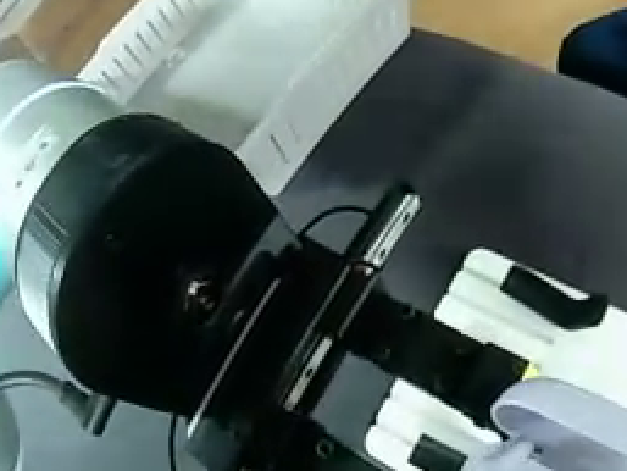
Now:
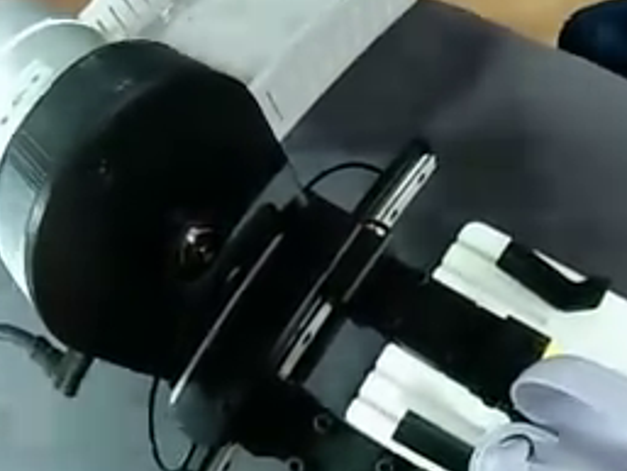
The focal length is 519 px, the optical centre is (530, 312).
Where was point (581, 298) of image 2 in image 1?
[584, 316]
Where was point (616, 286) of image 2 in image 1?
[617, 302]
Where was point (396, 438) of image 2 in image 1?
[411, 460]
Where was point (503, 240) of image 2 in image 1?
[506, 264]
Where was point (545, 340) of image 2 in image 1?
[524, 363]
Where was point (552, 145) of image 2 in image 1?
[550, 167]
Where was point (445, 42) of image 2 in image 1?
[440, 72]
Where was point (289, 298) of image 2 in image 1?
[288, 337]
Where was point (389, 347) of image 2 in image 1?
[401, 374]
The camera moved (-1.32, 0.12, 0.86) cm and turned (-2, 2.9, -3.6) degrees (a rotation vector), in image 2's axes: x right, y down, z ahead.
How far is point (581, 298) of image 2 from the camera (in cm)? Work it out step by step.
In image 1: (584, 316)
Lens distortion: small
With the camera's turn undone = (584, 316) rotated by (2, -2.9, 3.6) degrees = (558, 300)
Disparity in x = 558 - 581 = -23 px
Pixels from centre = 558 - 530 = 28 px
Depth = (focal length * move right - pixels from centre * move ahead) / disparity = (519 * (-1.32) - 28 * 0.86) / (-23) = (-685.08 - 24.08) / (-23) = -709.16 / (-23) = 30.8 cm
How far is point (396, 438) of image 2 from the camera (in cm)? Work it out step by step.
In image 1: (411, 460)
Lens distortion: too large to triangulate
Depth: about 27.8 cm
